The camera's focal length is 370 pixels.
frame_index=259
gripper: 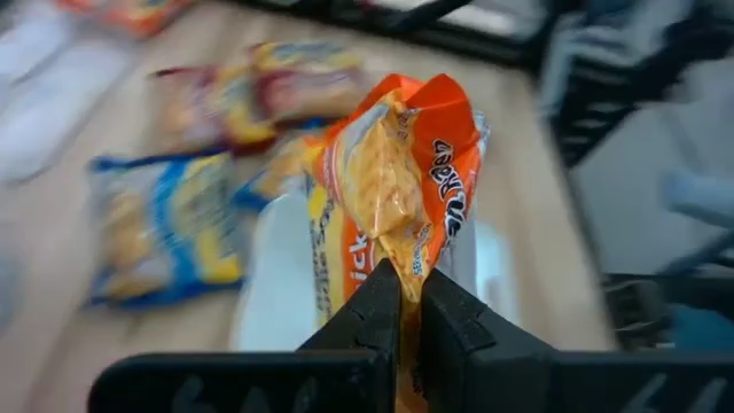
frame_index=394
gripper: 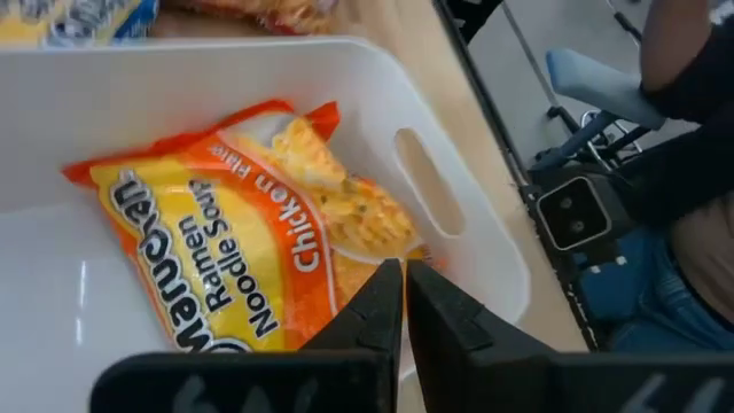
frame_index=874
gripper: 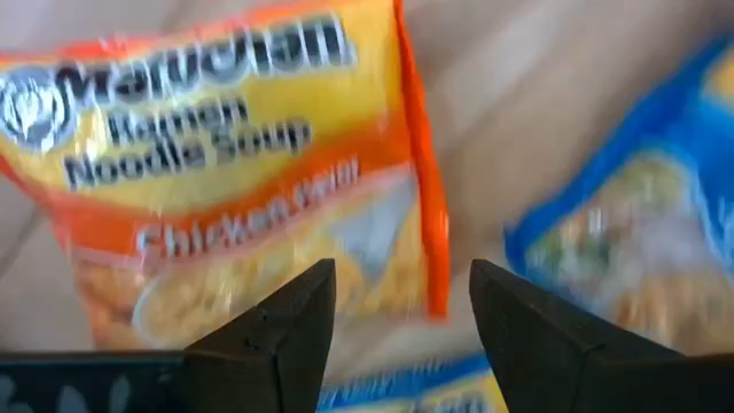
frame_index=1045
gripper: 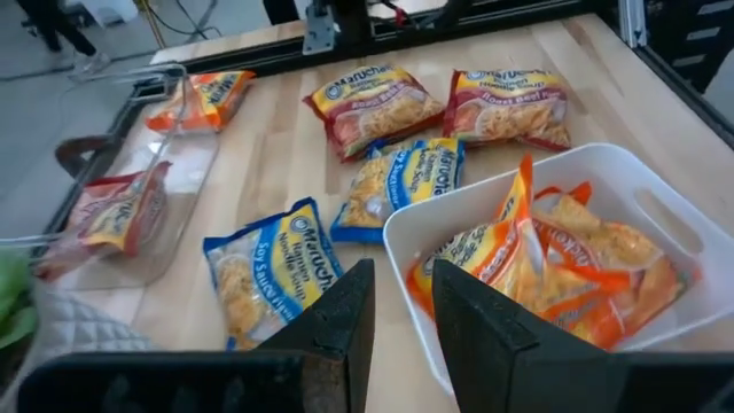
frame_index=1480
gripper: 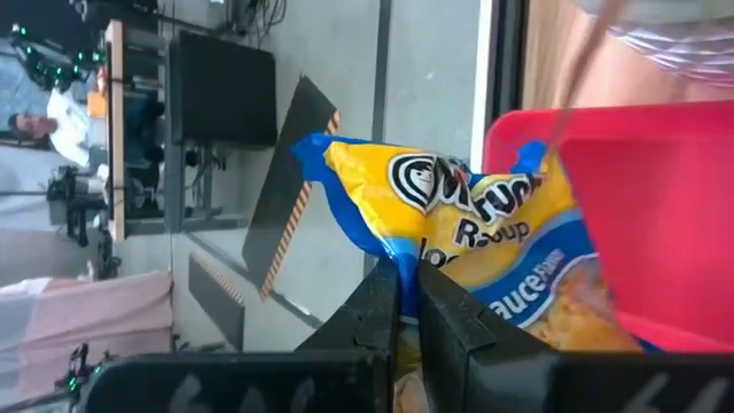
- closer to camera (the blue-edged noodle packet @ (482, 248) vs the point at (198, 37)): the blue-edged noodle packet @ (482, 248)
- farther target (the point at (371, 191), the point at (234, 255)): the point at (234, 255)
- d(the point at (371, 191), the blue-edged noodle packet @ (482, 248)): 4.1 centimetres
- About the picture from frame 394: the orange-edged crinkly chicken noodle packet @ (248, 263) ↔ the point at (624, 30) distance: 361.0 centimetres
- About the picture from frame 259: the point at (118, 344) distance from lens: 27.9 centimetres
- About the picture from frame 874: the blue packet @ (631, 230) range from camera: 12.6 centimetres
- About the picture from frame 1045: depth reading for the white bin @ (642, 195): 26.6 centimetres
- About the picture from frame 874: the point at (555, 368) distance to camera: 6.5 centimetres
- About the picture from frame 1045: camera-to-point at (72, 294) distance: 38.6 centimetres
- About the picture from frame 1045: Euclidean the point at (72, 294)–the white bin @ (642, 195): 53.3 centimetres
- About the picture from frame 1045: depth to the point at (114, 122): 55.7 centimetres
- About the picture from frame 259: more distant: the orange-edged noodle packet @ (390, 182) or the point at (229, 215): the point at (229, 215)
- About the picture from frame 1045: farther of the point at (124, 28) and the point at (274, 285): the point at (124, 28)
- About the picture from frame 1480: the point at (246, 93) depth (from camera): 229.0 centimetres
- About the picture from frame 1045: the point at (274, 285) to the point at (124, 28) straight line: 411.6 centimetres
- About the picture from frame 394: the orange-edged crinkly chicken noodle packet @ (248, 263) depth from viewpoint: 13.6 centimetres
